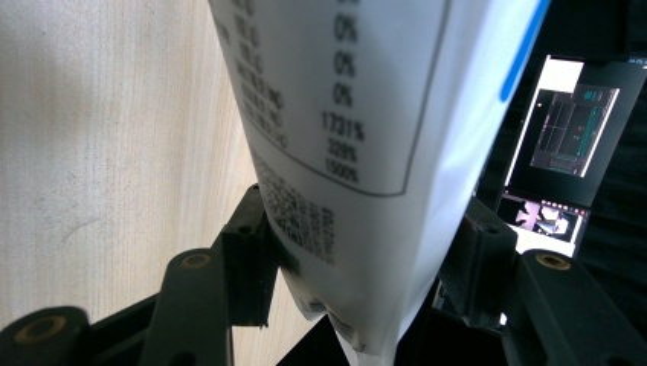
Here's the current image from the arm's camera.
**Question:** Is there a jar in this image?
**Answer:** no

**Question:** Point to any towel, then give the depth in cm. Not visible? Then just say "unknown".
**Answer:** unknown

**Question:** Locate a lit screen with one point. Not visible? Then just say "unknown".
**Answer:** (x=569, y=144)

